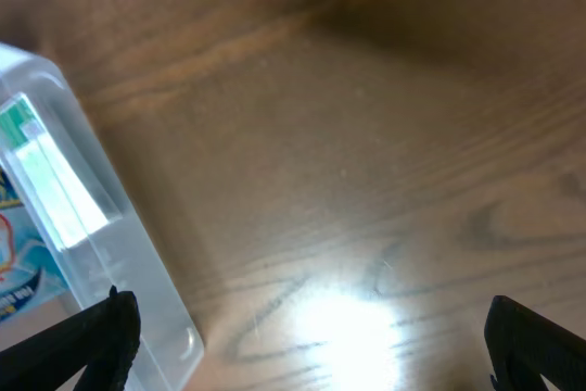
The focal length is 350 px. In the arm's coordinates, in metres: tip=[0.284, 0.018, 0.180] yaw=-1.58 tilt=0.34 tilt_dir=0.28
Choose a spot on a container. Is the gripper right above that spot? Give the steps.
Container: at (34, 126)
Where the gripper would land: (336, 213)
Error right in the image: about -0.237 m
Error up in the image: about 0.068 m
Image right, in the arm's axes = (cos(yaw), sin(yaw)) = (cos(-1.58), sin(-1.58)) = (-0.009, -1.000)
Image up, in the arm's axes = (-sin(yaw), cos(yaw)) = (1.000, -0.009)
Move = error right * image right + error up * image up = -0.237 * (-0.009, -1.000) + 0.068 * (1.000, -0.009) = (0.070, 0.236) m
Goal = tip + move = (0.284, 0.018) + (0.070, 0.236) = (0.354, 0.254) m
Distance to move = sqrt(0.070^2 + 0.236^2) = 0.246 m
Lined up (within 0.02 m)? 0.246 >= 0.02, so no
